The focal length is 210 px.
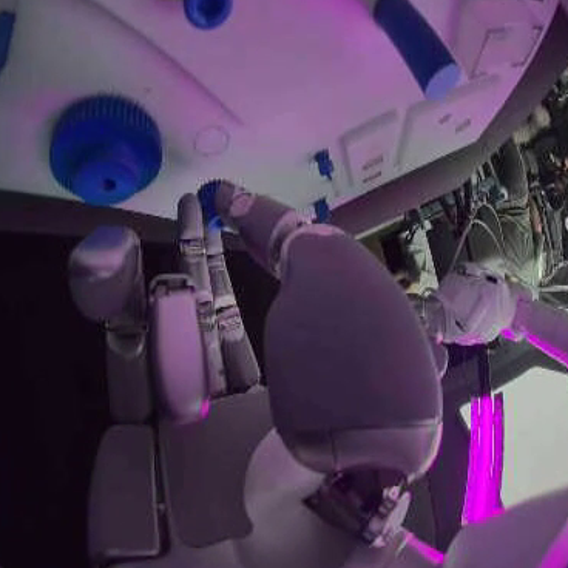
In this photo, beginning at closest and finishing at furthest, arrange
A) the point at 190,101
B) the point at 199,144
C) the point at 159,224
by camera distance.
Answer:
the point at 190,101 → the point at 199,144 → the point at 159,224

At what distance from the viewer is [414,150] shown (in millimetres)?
206

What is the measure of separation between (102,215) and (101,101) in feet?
0.348

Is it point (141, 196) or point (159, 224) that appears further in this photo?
point (159, 224)

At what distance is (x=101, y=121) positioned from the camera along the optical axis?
0.180 feet

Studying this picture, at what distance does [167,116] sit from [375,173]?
0.226m

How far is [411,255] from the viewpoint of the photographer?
172.5cm

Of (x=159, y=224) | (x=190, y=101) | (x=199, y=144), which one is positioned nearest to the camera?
(x=190, y=101)

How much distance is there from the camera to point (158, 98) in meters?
0.071

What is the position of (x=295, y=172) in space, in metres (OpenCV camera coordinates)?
(0.012, -0.085, 0.187)

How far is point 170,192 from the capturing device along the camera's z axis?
5.66 inches

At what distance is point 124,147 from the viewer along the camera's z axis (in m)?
0.070

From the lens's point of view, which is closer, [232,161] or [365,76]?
[365,76]

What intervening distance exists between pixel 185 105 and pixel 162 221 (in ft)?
0.414

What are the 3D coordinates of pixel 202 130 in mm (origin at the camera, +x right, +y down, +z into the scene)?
(-47, -73, 103)

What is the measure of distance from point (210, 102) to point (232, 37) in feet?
0.109

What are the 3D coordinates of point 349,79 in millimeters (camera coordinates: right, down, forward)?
(42, -98, 99)

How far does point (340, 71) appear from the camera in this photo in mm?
92

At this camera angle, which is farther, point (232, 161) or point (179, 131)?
point (232, 161)

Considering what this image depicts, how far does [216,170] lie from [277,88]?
0.071 meters

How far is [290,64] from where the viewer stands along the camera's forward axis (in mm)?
82

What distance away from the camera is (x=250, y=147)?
0.439 ft

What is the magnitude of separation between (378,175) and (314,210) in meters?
0.105
